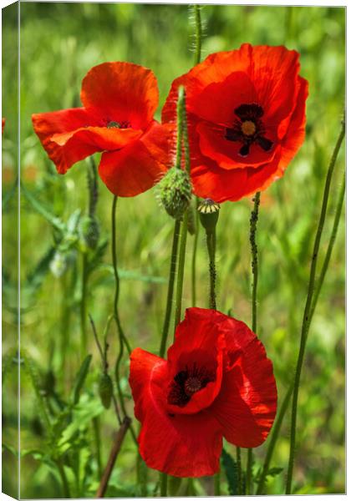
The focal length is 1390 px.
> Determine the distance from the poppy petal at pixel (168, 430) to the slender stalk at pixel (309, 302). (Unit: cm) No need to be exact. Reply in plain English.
The poppy petal at pixel (168, 430) and the slender stalk at pixel (309, 302) sit about 9 centimetres from each other.
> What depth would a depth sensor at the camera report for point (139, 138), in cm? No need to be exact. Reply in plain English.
Seen from the camera, point (139, 138) lies at a depth of 65 centimetres.
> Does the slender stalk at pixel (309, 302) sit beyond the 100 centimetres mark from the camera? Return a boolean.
False
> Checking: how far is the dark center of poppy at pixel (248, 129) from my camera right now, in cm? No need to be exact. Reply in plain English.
Relative to the camera, the dark center of poppy at pixel (248, 129) sits at a depth of 65 centimetres.
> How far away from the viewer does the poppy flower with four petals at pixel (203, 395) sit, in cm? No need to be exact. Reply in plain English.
From where the picture was taken, the poppy flower with four petals at pixel (203, 395) is about 61 centimetres away.
